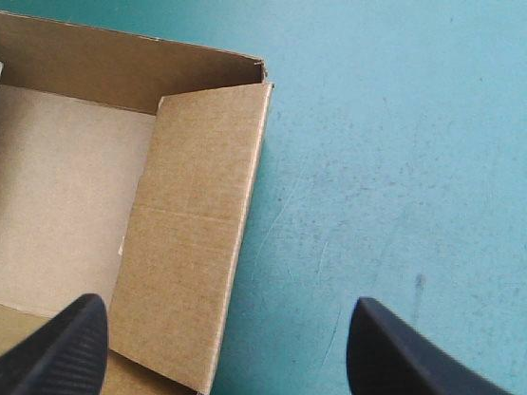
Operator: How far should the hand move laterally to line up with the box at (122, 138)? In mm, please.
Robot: 85 millimetres to the left
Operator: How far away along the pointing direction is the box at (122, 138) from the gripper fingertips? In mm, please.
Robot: about 283 millimetres
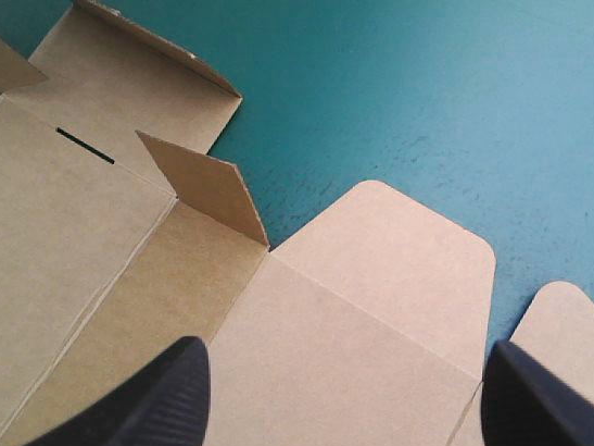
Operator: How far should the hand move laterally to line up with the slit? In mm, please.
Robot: 219 millimetres to the left
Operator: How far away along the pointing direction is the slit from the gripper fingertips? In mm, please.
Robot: about 359 millimetres
